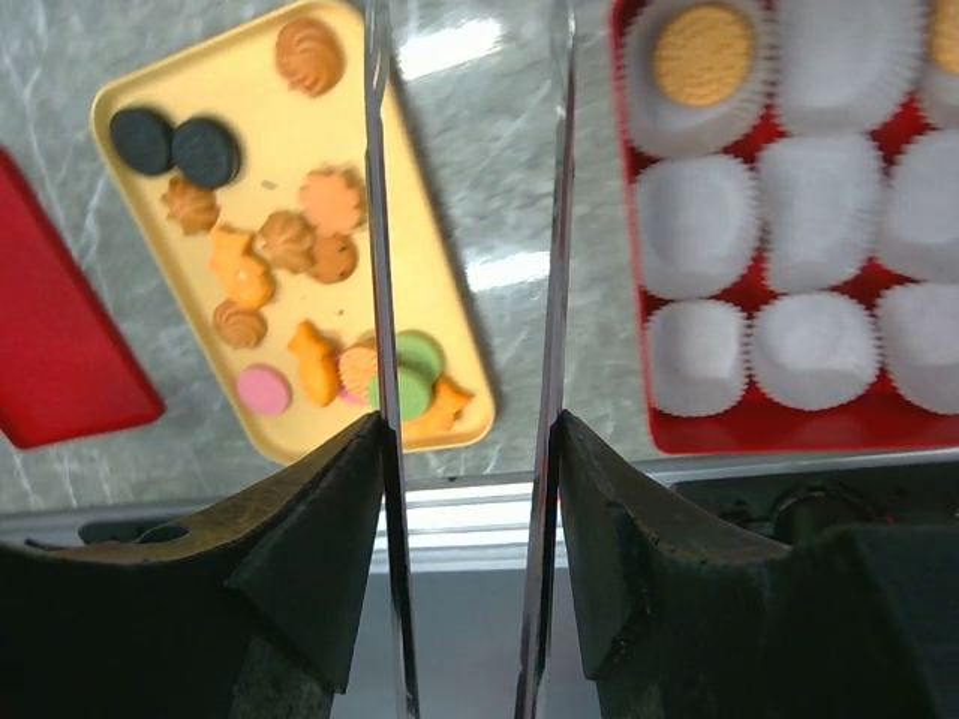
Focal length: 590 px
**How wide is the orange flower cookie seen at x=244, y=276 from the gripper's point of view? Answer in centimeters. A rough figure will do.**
Just about 3 centimeters.

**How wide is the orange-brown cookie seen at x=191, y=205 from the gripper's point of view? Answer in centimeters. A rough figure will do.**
Just about 4 centimeters.

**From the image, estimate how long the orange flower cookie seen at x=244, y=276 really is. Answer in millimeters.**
It's about 63 millimeters long.

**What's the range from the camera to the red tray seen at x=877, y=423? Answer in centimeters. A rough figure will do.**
34 centimeters from the camera.

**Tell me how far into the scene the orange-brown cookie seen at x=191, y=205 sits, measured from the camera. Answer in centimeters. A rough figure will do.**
Estimated at 41 centimeters.

